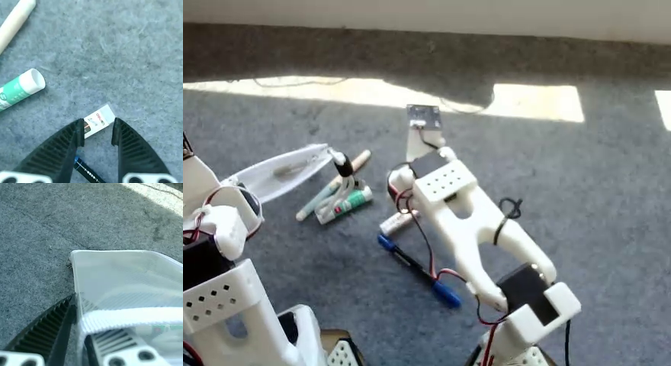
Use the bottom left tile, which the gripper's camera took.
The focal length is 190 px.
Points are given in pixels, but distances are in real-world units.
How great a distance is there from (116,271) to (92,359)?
167 millimetres

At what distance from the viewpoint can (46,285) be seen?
275mm

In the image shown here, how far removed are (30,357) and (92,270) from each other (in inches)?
6.81

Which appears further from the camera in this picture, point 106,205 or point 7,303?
point 106,205

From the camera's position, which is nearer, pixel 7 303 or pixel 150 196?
pixel 7 303

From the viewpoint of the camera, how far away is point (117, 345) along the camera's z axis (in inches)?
3.20

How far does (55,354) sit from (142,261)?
21.2cm

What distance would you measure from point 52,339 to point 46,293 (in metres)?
0.190

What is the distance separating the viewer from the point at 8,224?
301 mm

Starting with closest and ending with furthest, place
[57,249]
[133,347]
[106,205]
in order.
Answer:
[133,347] < [57,249] < [106,205]

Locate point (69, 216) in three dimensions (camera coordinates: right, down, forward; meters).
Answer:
(-0.037, -0.097, 0.311)

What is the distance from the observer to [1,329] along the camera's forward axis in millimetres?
255

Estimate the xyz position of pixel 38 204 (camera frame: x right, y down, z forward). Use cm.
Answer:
(-9.0, -11.9, 31.5)

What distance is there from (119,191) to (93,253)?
5.24 inches

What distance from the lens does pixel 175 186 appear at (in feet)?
1.120

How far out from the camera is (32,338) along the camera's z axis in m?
0.087

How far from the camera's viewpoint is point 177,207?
12.90 inches

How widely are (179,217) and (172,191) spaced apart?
5.2cm

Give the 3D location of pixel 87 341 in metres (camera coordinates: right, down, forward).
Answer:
(-0.002, 0.033, 0.092)

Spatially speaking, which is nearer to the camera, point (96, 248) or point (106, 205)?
point (96, 248)

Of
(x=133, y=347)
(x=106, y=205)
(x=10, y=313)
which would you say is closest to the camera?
(x=133, y=347)

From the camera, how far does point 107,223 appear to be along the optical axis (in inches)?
12.23

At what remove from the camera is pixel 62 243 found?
0.296 meters
